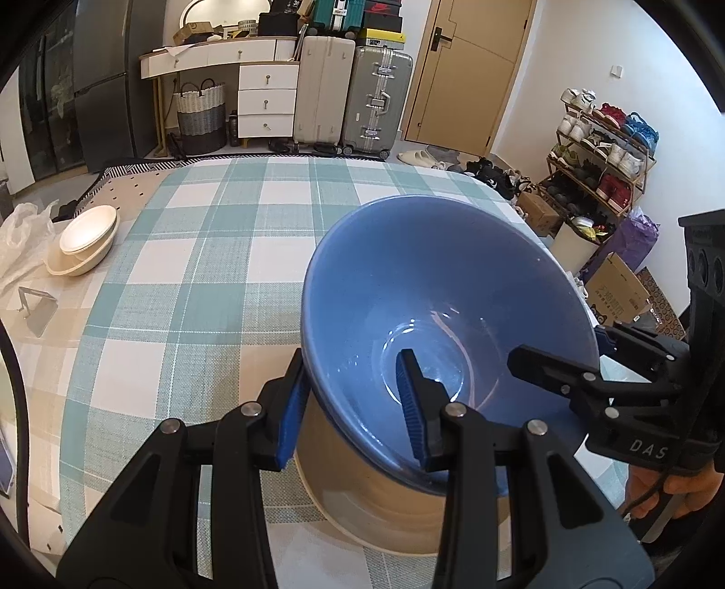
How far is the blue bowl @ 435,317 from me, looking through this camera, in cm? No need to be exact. around 21 cm
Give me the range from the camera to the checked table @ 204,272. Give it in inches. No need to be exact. around 12 in
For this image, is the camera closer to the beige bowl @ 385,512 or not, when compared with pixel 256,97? yes
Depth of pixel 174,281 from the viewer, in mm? around 297 mm
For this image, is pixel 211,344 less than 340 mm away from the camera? yes
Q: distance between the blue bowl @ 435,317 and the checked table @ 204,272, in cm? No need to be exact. around 28 cm
